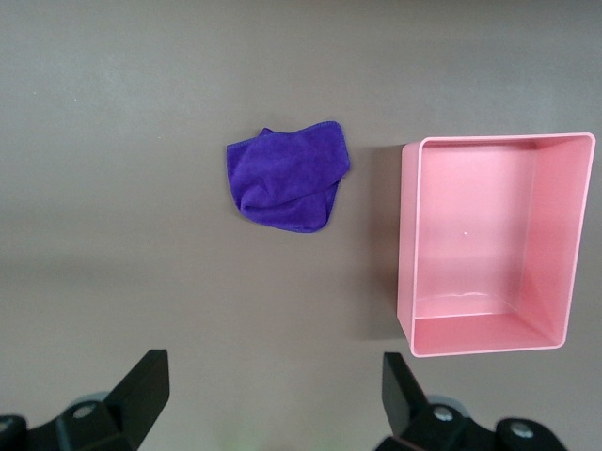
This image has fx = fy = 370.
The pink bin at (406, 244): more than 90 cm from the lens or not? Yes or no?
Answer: no
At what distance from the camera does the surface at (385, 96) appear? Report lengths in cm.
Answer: I'd say 55.1 cm.
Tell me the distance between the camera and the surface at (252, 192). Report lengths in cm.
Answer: Estimated at 54.9 cm.
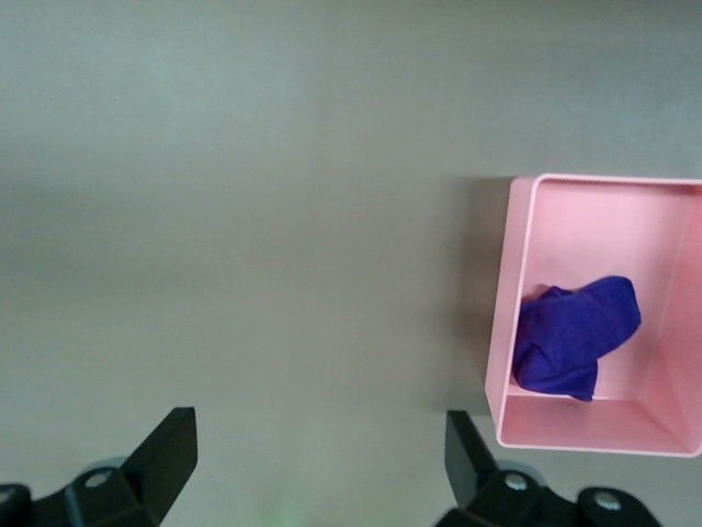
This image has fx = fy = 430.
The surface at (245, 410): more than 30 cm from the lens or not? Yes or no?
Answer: yes
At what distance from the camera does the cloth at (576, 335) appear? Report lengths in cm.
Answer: I'd say 53.2 cm.
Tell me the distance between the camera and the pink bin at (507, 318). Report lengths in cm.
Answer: Estimated at 49.7 cm.
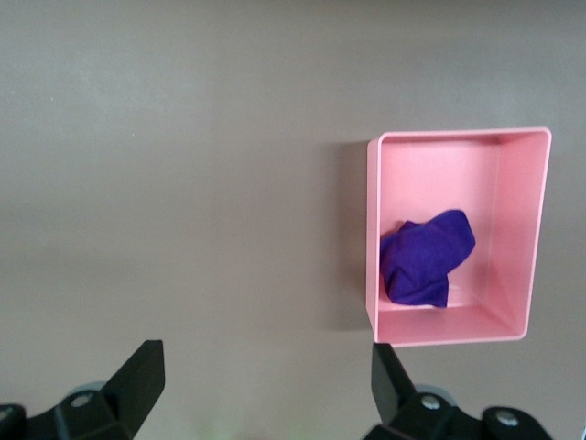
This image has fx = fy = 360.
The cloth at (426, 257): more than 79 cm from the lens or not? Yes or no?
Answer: no
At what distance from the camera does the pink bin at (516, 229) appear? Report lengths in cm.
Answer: I'd say 55.3 cm.
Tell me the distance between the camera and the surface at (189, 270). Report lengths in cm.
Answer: Estimated at 60.6 cm.
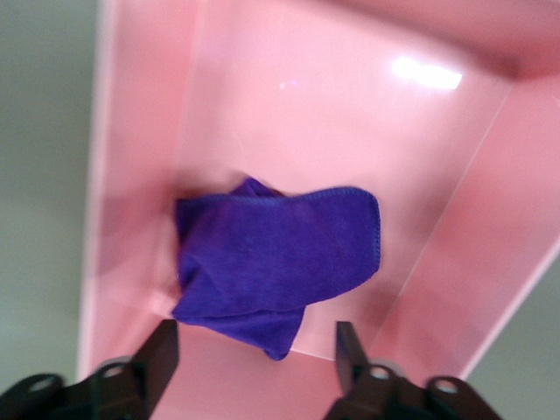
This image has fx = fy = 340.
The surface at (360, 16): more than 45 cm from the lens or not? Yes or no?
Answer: no
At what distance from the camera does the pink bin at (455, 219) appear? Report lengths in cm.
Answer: I'd say 26.1 cm.
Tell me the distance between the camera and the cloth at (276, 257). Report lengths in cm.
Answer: Estimated at 26.5 cm.
